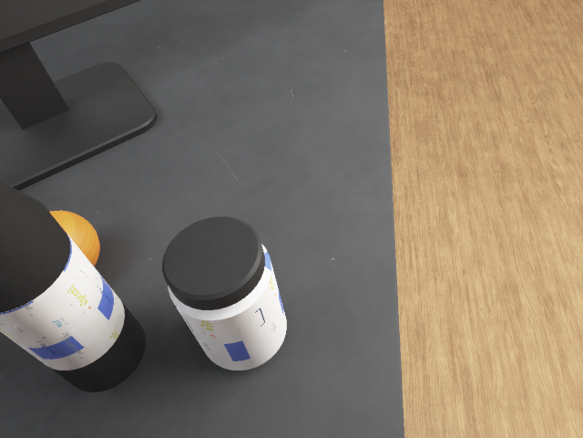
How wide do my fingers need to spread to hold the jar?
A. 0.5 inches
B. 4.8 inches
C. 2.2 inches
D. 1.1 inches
C

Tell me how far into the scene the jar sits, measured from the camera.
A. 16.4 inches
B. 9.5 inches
B

